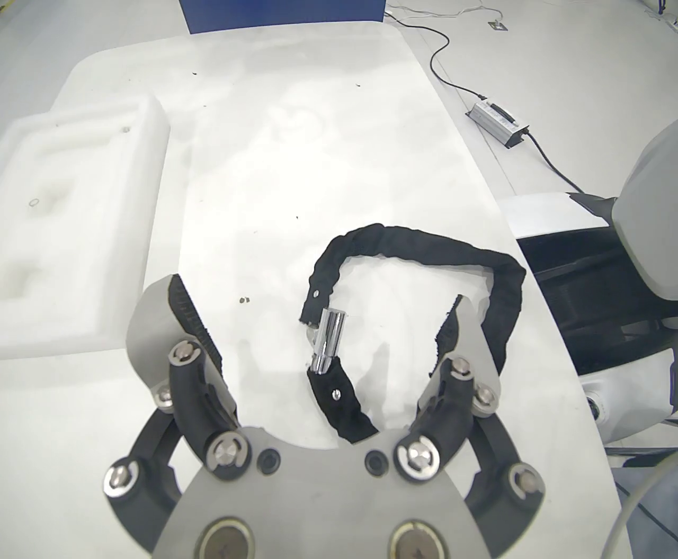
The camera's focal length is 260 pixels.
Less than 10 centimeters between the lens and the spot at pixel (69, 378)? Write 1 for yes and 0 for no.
0
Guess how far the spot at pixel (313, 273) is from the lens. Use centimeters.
23.2 centimeters.
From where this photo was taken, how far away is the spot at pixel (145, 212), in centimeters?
26.4 centimeters.
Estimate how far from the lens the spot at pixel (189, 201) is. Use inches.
11.0 inches.
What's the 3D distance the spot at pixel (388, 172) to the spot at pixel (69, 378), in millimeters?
379 millimeters.
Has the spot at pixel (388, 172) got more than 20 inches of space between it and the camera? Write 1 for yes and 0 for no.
0
